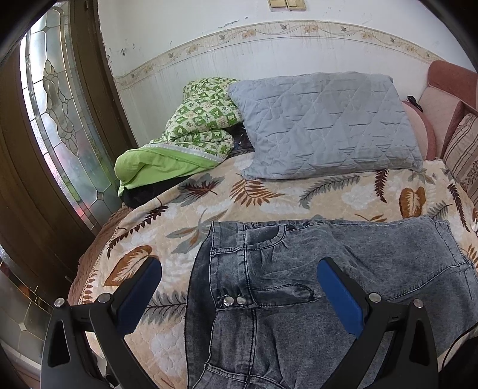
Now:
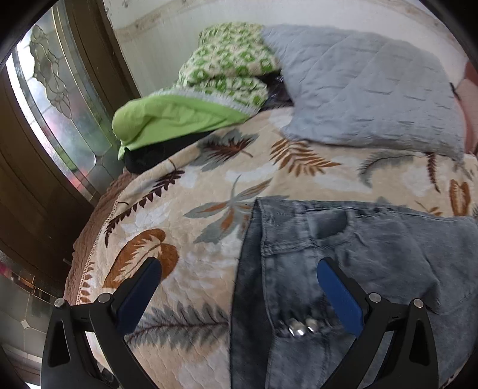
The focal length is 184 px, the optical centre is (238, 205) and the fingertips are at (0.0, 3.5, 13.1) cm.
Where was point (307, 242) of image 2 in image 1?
[240, 247]
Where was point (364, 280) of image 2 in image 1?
[279, 270]
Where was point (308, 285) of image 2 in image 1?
[237, 272]
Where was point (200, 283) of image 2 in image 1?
[172, 278]
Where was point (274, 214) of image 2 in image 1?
[221, 231]
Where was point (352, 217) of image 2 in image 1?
[282, 230]
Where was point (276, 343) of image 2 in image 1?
[217, 314]
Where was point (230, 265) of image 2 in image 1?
[191, 265]
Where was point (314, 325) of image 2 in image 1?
[243, 302]
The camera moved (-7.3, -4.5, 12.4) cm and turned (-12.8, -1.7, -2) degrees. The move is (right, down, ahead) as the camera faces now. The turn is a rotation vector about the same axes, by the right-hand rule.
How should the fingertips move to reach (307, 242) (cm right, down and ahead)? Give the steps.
Same point in image 1: (240, 247)
Lens distortion: too large to triangulate
Depth: about 21.7 cm
Right of the camera: about 8.7 cm
Down from the camera: about 4.6 cm
From the fingertips = (right, down, depth) - fingertips = (8.7, 4.6, 21.7) - (0.0, 3.5, 13.1) = (8.7, 1.1, 8.6) cm
If I closed now, would that point be between the fingertips? no
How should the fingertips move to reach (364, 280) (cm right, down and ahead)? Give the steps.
Same point in image 1: (279, 270)
Lens distortion: too large to triangulate
Depth: about 16.5 cm
Right of the camera: about 14.8 cm
Down from the camera: about 8.8 cm
From the fingertips = (right, down, depth) - fingertips = (14.8, 8.8, 16.5) - (0.0, 3.5, 13.1) = (14.8, 5.3, 3.4) cm
If I closed now, would that point be between the fingertips? no
